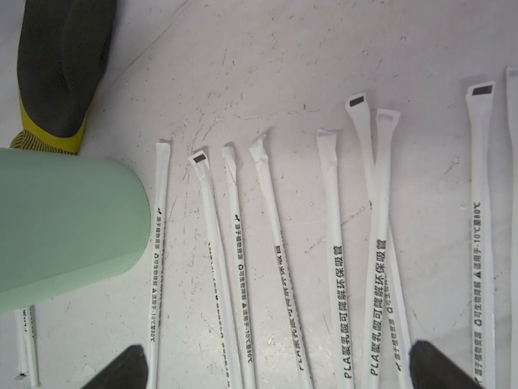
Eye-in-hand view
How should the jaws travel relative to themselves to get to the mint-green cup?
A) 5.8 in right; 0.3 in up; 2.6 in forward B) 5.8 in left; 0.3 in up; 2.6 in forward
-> B
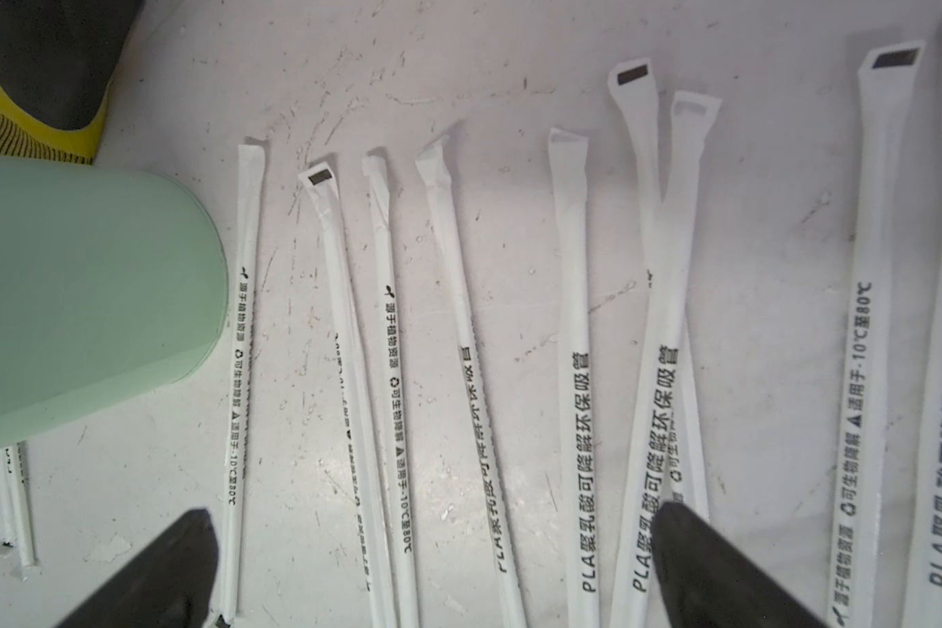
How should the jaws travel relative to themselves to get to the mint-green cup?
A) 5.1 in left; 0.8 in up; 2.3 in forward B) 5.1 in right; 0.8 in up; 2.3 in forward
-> A
